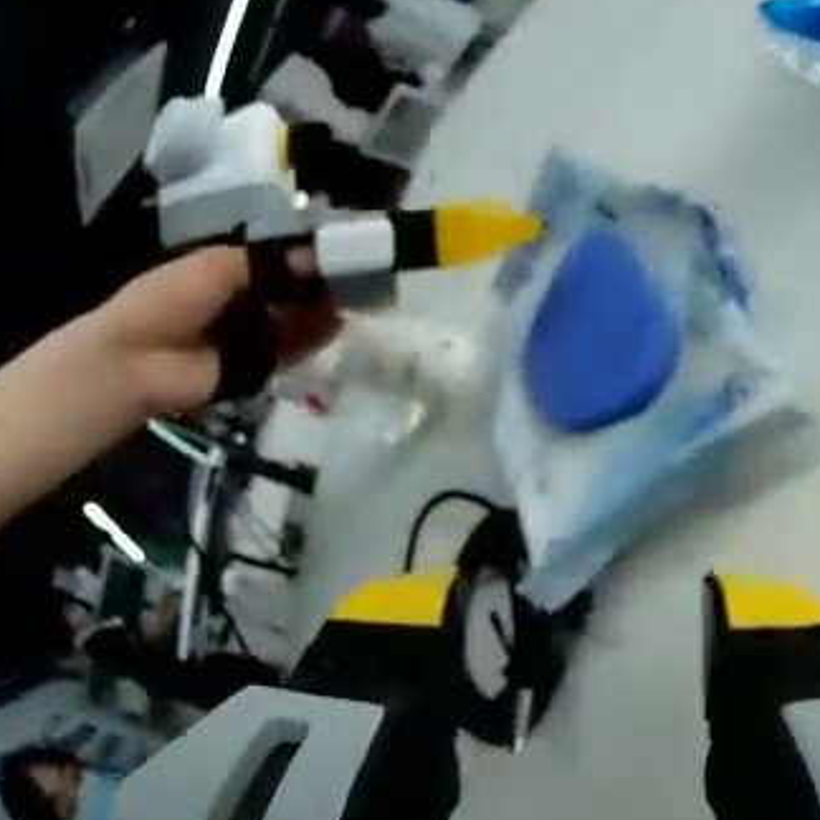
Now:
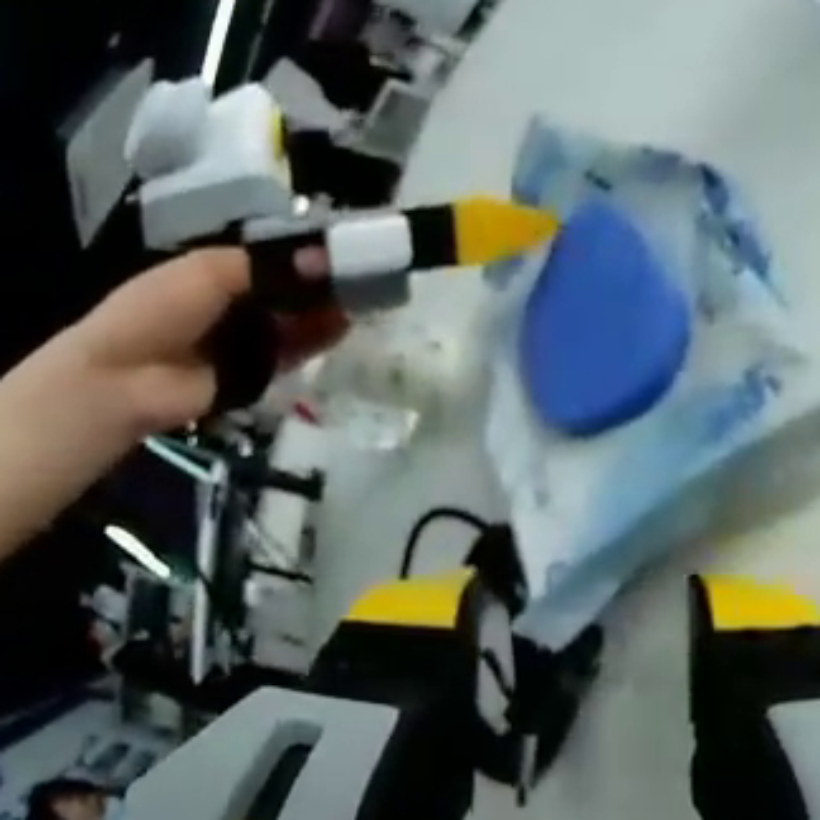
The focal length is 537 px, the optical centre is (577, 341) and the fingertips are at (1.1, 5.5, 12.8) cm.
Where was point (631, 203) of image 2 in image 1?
[634, 233]
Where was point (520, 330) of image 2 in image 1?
[526, 338]
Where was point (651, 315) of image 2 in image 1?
[646, 331]
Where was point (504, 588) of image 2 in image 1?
[506, 564]
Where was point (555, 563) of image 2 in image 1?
[553, 539]
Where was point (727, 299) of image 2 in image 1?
[713, 323]
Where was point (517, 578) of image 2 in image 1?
[520, 552]
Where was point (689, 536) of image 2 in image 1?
[672, 515]
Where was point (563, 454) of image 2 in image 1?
[563, 448]
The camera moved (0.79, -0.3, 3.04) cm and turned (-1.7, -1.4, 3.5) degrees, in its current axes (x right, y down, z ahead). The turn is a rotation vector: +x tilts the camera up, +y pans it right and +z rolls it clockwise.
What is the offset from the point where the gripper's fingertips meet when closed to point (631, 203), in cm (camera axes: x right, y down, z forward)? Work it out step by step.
Same point in image 1: (634, 233)
Lens distortion: too large to triangulate
Depth by eye ≈ 19.8 cm
Right of the camera ≈ 2.1 cm
Down from the camera ≈ -5.2 cm
From the fingertips = (right, down, depth) - fingertips = (2.1, -5.2, 19.8) - (1.1, 5.5, 12.8) = (1.0, -10.7, 7.0) cm
Would closing now pinch that exact spot? no
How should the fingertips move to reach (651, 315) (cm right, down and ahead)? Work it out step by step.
Same point in image 1: (646, 331)
Lens distortion: small
With the camera's turn undone = (646, 331) rotated by (1.7, 1.4, -3.5) degrees = (658, 310)
Parallax in x = 658 - 651 = 7 px, too small to triangulate
Depth by eye ≈ 16.1 cm
Right of the camera = (x - centre x) · depth / focal length = (651 - 577) · 16.1 / 537 = 2.2 cm
Down from the camera = (y - centre y) · depth / focal length = (315 - 341) · 16.1 / 537 = -0.8 cm
From the fingertips = (right, down, depth) - fingertips = (2.2, -0.8, 16.1) - (1.1, 5.5, 12.8) = (1.1, -6.3, 3.3) cm
Would closing now pinch that exact spot? no
